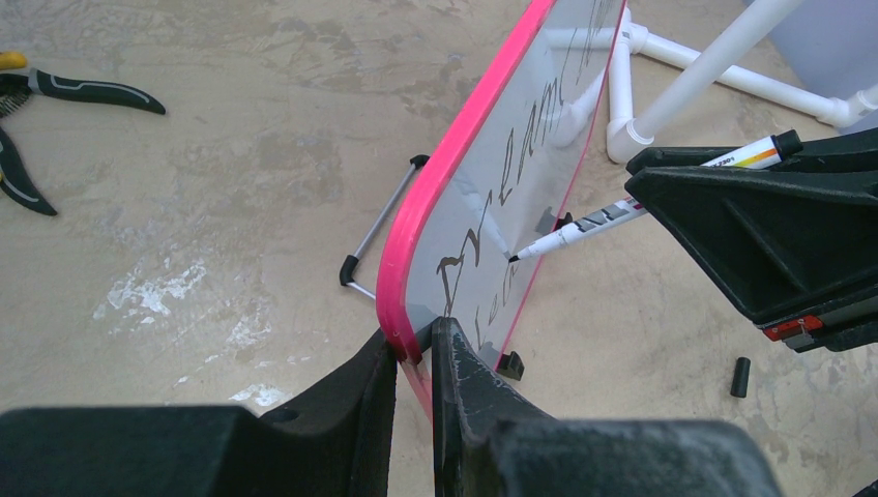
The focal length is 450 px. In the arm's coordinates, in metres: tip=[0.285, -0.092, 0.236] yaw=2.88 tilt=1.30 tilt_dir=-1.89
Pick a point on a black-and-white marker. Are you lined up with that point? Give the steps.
Black-and-white marker: pixel (612, 216)
Where the gripper would land, going straight down: (421, 325)
Error right in the image ≈ 0.096 m
Error up in the image ≈ 0.067 m
Image right, in the arm's axes = (cos(yaw), sin(yaw)) = (cos(2.88), sin(2.88)) = (-0.966, 0.259)
Image up, in the arm's axes = (-sin(yaw), cos(yaw)) = (-0.259, -0.966)
Move = error right × image right + error up × image up = 0.096 × (-0.966, 0.259) + 0.067 × (-0.259, -0.966) = (-0.110, -0.040) m
Target = tip + move = (0.285, -0.092) + (-0.110, -0.040) = (0.175, -0.132) m
Distance to move = √((-0.110)² + (-0.040)²) = 0.117 m
Lined up (within 0.02 m)? 0.117 ≥ 0.02, so no
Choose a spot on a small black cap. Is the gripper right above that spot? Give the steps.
Small black cap: pixel (740, 378)
Where the gripper would land, going straight down: (421, 325)
Error right in the image ≈ 0.351 m
Error up in the image ≈ 0.033 m (measured parallel to the ground, though from here the point appears below the landing spot)
Image right, in the arm's axes = (cos(yaw), sin(yaw)) = (cos(2.88), sin(2.88)) = (-0.966, 0.259)
Image up, in the arm's axes = (-sin(yaw), cos(yaw)) = (-0.259, -0.966)
Move = error right × image right + error up × image up = 0.351 × (-0.966, 0.259) + 0.033 × (-0.259, -0.966) = (-0.348, 0.059) m
Target = tip + move = (0.285, -0.092) + (-0.348, 0.059) = (-0.063, -0.033) m
Distance to move = √((-0.348)² + 0.059²) = 0.353 m
Lined up (within 0.02 m)? 0.353 ≥ 0.02, so no
